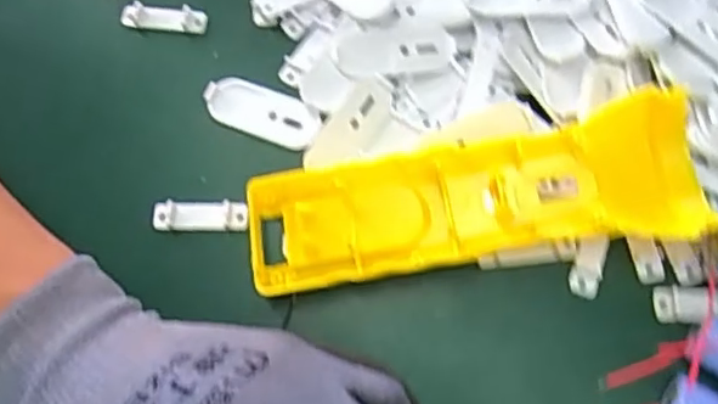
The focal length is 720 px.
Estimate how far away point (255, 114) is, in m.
0.289
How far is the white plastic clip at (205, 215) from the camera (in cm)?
27.8
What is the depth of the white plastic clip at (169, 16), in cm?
31.4
